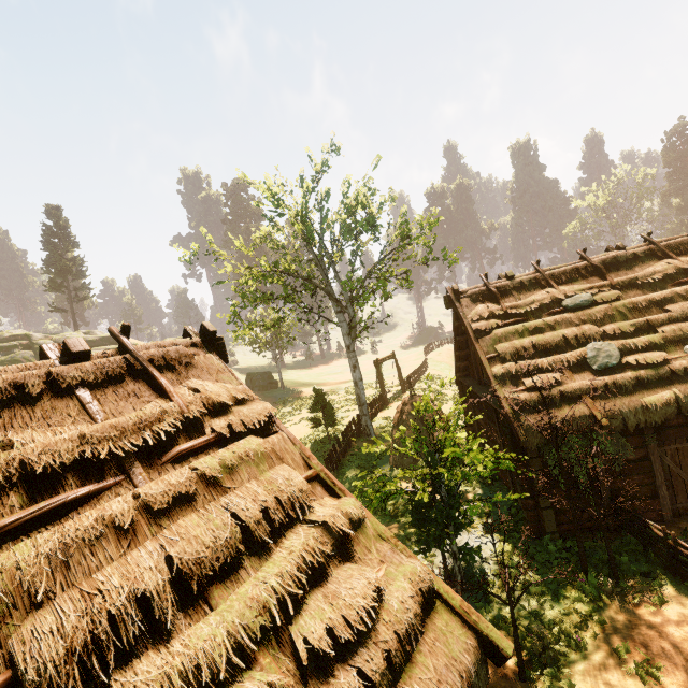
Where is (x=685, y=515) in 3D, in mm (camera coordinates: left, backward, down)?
(-9674, -9750, 4860)

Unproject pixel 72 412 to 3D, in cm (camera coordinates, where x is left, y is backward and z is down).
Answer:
(345, -437, 87)

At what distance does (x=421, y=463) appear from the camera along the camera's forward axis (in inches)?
372

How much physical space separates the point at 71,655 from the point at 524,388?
1084 centimetres

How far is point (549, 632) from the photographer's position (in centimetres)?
753

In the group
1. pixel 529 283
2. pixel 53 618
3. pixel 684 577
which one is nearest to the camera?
pixel 53 618

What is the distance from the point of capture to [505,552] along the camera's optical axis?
986 centimetres

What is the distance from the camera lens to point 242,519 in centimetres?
407

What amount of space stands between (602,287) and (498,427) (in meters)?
6.09

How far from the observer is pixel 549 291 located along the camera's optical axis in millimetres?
12477

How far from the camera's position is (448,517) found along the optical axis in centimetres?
903

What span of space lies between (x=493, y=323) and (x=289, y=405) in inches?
1018

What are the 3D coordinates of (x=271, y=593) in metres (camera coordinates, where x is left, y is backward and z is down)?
(0.73, -3.45, 2.51)

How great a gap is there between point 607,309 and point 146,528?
535 inches

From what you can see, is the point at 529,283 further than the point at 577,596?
Yes

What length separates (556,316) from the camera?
460 inches

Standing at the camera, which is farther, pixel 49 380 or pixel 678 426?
pixel 678 426

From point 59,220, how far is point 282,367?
4079cm

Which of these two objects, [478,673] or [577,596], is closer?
[478,673]

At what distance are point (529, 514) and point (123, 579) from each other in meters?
10.7

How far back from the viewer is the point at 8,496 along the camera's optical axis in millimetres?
3371

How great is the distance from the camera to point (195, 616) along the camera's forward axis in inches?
126

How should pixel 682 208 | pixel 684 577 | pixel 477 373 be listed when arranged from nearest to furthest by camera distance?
pixel 684 577
pixel 477 373
pixel 682 208
